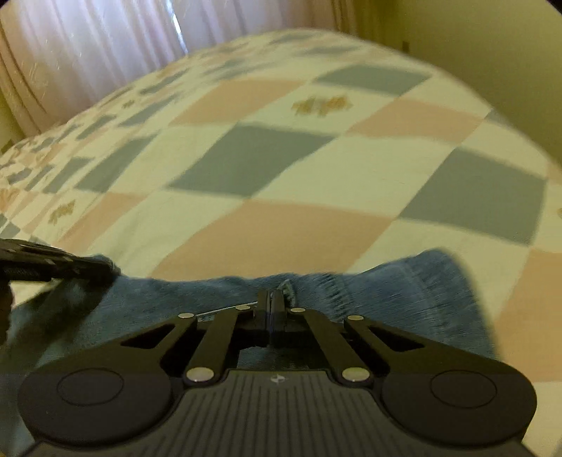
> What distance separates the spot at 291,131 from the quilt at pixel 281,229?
15.3 cm.
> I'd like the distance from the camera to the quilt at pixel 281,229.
22.5 cm.
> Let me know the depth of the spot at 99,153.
48.2 cm.
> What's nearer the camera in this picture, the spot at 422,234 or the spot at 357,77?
The spot at 422,234.
